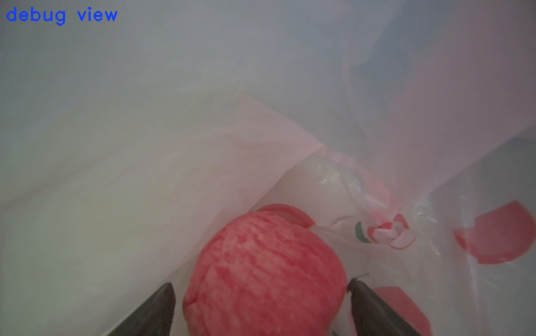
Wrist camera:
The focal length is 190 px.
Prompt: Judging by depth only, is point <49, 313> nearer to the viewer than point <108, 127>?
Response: yep

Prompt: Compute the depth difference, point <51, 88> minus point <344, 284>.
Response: Depth-wise, point <51, 88> exceeds point <344, 284> by 112mm.

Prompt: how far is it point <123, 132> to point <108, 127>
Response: In the real scene, point <123, 132> and point <108, 127> are separated by 18mm, point to point.

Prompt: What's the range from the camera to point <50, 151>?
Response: The scene depth at point <50, 151> is 167mm.

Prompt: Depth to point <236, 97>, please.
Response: The camera sees point <236, 97> at a depth of 195mm.

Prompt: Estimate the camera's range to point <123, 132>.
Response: Seen from the camera, point <123, 132> lies at a depth of 176mm.

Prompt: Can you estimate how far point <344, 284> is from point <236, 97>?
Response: The segment joining point <236, 97> and point <344, 284> has a length of 176mm.

